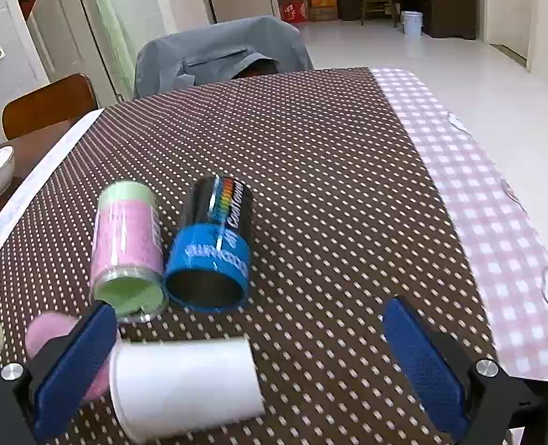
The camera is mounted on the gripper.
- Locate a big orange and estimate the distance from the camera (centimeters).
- There isn't a big orange in this view.
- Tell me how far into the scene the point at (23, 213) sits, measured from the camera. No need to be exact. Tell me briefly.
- About 43 cm from the camera.
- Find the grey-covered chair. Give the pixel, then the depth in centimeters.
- (217, 53), 83 cm
